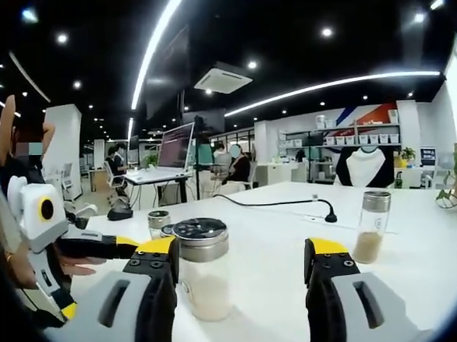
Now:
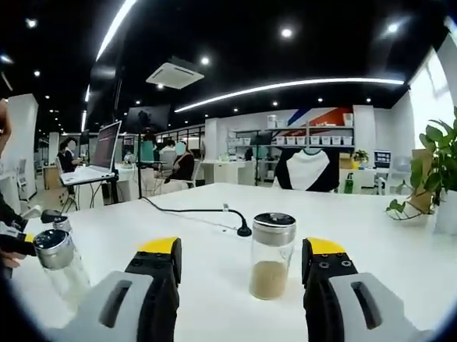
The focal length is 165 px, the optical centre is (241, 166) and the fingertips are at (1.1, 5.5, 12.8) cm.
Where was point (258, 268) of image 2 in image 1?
[362, 237]
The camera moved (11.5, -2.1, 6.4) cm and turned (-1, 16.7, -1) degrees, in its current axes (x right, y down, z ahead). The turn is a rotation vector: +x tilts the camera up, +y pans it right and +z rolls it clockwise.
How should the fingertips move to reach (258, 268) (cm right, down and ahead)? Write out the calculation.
In image 1: (362, 237)
Lens distortion: too large to triangulate
Depth by eye ≈ 18.3 cm
Right of the camera ≈ 2.2 cm
Down from the camera ≈ 13.1 cm
From the fingertips = (right, down, depth) - fingertips = (2.2, 13.1, 18.3) - (1.1, 5.5, 12.8) = (1.1, 7.6, 5.5) cm
Would the fingertips close on that exact spot? no
